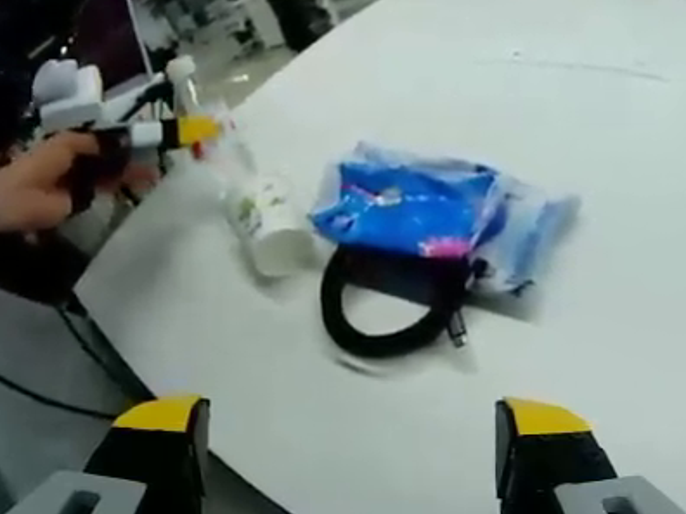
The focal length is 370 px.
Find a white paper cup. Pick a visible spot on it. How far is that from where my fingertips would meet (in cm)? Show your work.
Where the fingertips would meet: pixel (371, 379), depth: about 12.8 cm
White paper cup: pixel (262, 213), depth: about 30.4 cm
Forward = object depth - fingertip depth = 30.4 - 12.8 = 17.6 cm
Right of the fingertips: about -7.8 cm
Down from the fingertips: about -6.9 cm
Total distance = sqrt(forward^2 + right^2 + down^2) = sqrt(17.6^2 + (-7.8)^2 + (-6.9)^2) = 20.5 cm
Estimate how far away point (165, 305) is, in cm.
36.5
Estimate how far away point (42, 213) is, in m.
0.253
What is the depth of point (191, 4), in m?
4.152
